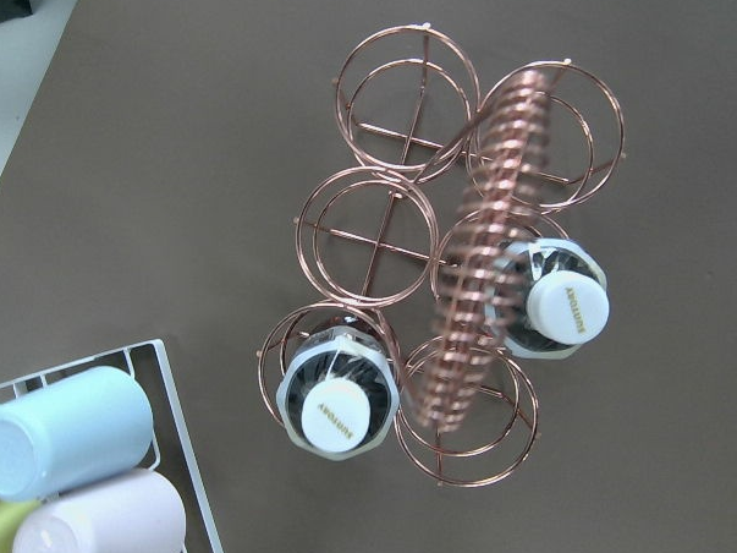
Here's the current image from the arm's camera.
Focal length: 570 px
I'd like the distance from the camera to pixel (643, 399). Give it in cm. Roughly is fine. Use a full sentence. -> The range from the camera to pixel (643, 399) is 44 centimeters.
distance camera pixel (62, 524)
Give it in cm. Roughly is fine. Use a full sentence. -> From the lens, pixel (62, 524) is about 31 centimeters away.
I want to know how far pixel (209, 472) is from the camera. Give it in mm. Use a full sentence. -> From where the picture was taken, pixel (209, 472) is about 474 millimeters away.
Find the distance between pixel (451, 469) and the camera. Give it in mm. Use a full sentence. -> The depth of pixel (451, 469) is 454 millimeters.
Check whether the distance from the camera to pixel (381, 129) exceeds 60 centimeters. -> No
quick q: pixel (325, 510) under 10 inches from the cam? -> No
